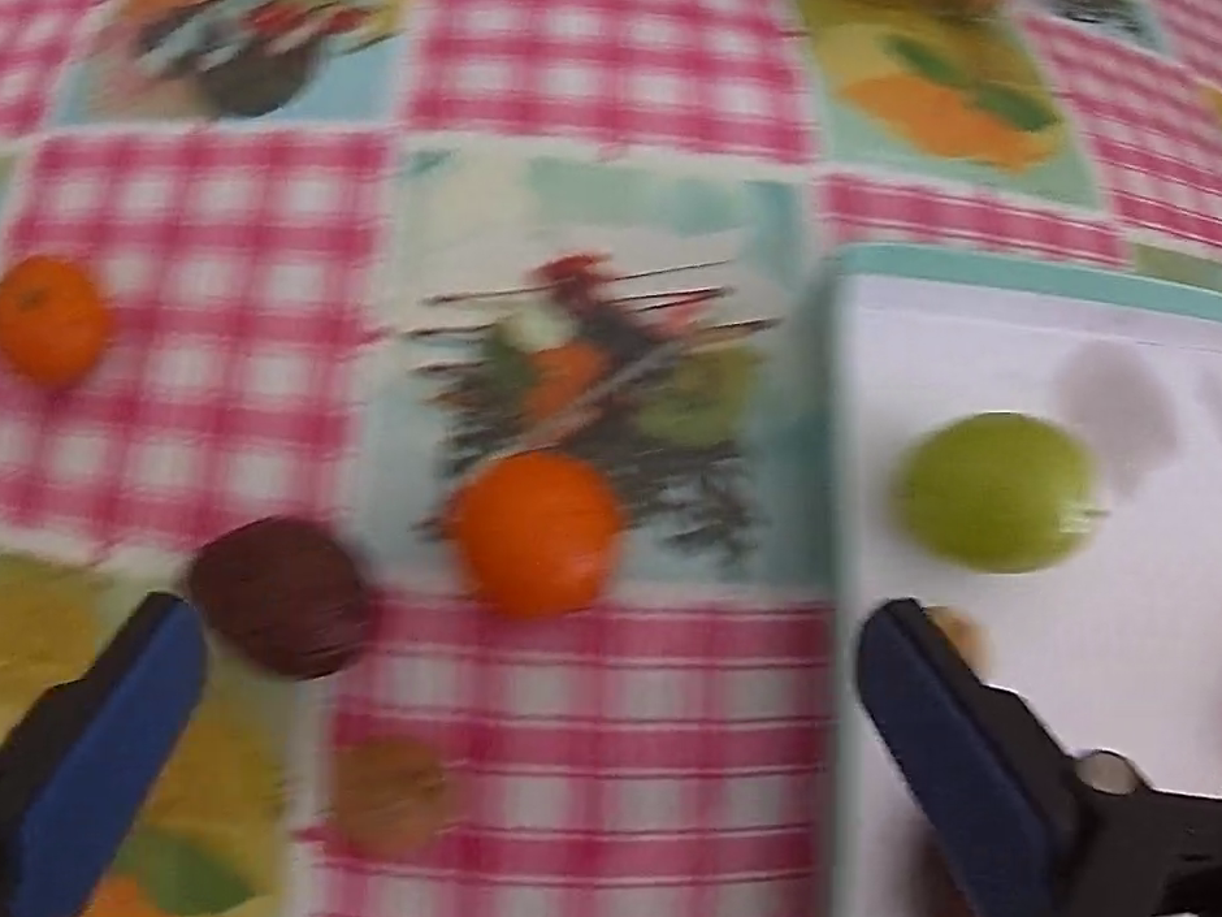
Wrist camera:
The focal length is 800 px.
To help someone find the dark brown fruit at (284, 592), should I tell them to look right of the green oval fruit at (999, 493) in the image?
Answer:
No
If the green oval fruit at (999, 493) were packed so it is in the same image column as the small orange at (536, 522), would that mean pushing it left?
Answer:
Yes
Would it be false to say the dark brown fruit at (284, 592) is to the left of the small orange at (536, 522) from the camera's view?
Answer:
No
